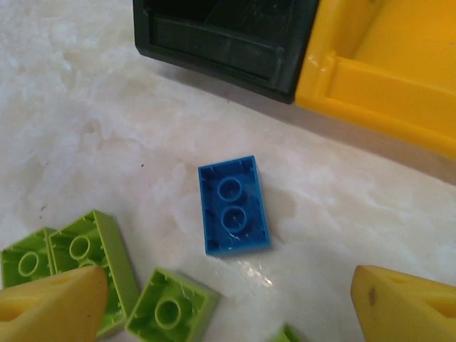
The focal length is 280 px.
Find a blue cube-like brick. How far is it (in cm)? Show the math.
Position in the image: (231, 202)
Endpoints: (223, 162), (239, 251)
Size in pixels = √((239 − 223)² + (251 − 162)²) = 90 px
Physical size ≈ 4.8 cm
Distance from the camera = focal length × physical size / size in pixels = 280 × 4.8 / 90 = 14.9 cm
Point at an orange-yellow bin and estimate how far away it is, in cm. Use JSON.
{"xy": [379, 70], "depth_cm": 12.6}
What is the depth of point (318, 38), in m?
0.129
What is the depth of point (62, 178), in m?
0.206
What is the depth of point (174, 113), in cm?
20.4
